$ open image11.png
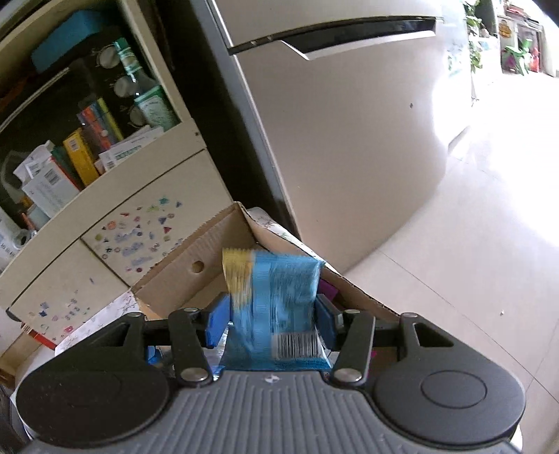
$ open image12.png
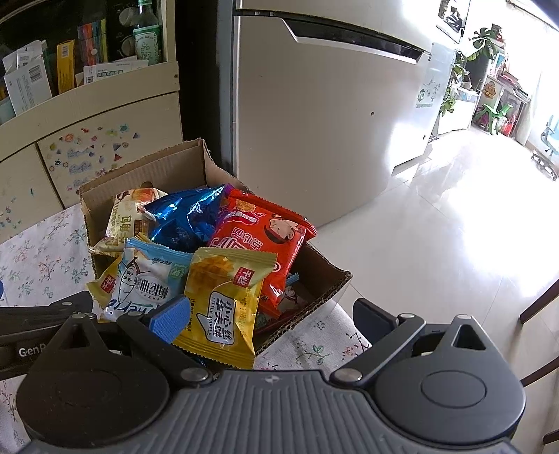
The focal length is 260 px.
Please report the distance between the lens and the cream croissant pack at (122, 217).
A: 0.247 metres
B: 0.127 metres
A
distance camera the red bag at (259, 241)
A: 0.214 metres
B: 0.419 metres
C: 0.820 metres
A
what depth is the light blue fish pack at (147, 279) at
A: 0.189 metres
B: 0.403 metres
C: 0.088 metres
A
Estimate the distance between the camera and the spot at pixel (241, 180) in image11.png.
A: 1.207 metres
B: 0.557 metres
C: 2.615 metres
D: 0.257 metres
B
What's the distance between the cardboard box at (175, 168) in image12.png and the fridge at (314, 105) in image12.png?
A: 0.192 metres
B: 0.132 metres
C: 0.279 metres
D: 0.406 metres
C
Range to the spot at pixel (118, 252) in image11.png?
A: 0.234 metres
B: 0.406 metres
B
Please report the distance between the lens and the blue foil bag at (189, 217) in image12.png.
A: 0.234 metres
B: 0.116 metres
A
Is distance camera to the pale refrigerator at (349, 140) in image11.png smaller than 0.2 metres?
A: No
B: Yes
A
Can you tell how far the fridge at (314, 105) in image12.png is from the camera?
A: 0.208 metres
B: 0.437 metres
B
